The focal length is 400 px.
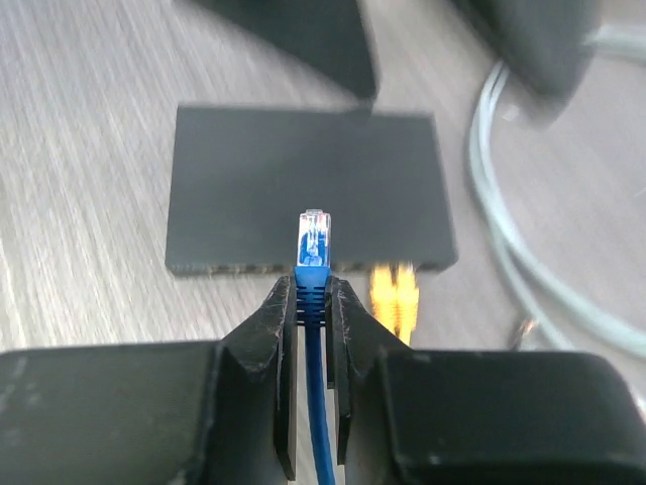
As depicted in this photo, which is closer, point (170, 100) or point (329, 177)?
point (329, 177)

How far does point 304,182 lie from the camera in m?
0.22

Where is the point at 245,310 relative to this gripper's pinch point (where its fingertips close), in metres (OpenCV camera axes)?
(-0.041, 0.020, 0.070)

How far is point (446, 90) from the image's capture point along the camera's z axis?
29.6 cm

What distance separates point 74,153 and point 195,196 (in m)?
0.09

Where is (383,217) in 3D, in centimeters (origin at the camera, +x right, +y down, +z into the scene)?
(3.3, -1.4, 22.4)

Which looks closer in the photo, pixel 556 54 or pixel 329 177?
pixel 556 54

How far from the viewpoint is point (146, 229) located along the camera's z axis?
22.7cm

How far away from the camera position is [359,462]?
61mm

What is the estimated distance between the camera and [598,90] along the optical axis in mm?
319

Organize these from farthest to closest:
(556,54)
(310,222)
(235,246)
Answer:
(235,246) > (310,222) > (556,54)

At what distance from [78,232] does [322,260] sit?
158 mm

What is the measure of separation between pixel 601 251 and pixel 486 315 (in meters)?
0.10

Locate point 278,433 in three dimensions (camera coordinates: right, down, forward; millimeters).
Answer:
(-8, 32, 66)

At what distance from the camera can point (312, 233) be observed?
148mm

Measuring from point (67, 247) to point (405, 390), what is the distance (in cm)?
23.8

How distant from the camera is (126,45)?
10.55 inches

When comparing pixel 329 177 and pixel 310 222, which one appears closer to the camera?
pixel 310 222

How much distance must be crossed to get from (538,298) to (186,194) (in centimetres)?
22.1

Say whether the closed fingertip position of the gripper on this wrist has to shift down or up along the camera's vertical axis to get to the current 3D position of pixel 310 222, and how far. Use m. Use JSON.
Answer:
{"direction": "up", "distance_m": 0.025}

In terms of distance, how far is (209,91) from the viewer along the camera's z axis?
265 mm

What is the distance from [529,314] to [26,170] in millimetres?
310

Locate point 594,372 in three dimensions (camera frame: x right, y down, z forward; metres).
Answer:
(0.023, 0.011, 0.033)

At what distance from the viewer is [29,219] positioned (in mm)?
220

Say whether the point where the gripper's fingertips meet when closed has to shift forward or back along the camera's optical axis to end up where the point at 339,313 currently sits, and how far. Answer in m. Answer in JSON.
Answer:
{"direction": "back", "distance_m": 0.044}

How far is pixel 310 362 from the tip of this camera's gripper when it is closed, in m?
0.03

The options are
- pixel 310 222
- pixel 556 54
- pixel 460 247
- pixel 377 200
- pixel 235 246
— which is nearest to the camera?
pixel 556 54
